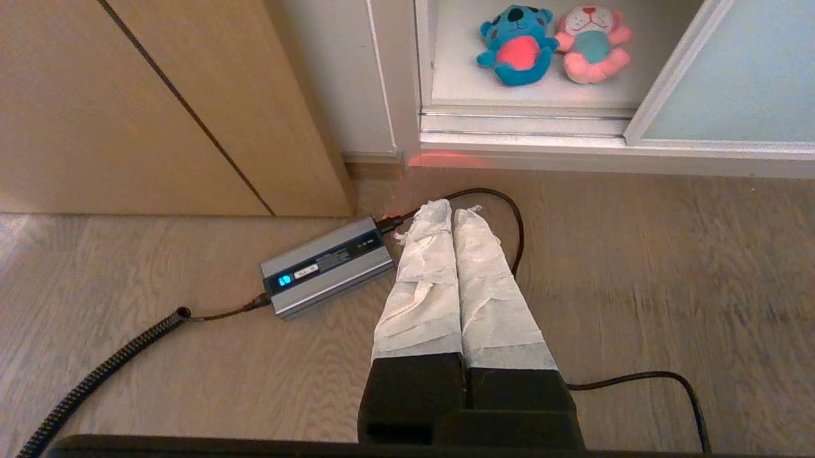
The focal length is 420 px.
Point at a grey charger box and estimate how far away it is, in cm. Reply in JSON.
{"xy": [324, 266], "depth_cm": 75.0}
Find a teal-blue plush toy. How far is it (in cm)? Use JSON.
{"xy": [516, 44], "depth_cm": 79.5}
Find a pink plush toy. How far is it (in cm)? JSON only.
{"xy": [592, 44], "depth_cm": 78.9}
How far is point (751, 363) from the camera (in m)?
0.676
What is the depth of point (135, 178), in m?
0.712
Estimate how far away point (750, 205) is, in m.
0.794
